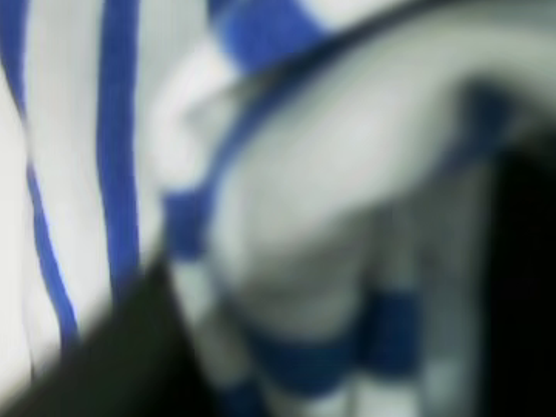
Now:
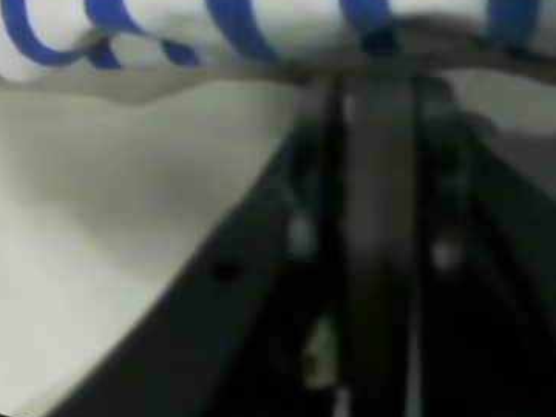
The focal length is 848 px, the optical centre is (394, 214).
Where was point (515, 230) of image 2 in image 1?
on the gripper
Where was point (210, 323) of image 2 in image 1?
on the gripper
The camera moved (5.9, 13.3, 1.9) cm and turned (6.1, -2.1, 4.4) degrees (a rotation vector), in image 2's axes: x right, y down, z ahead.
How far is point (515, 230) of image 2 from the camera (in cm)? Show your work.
Same point in image 1: it moves with the camera, so can't triangulate
Estimated depth ≈ 8.9 cm
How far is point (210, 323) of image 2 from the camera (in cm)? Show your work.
Same point in image 1: it moves with the camera, so can't triangulate
Estimated depth ≈ 7.6 cm
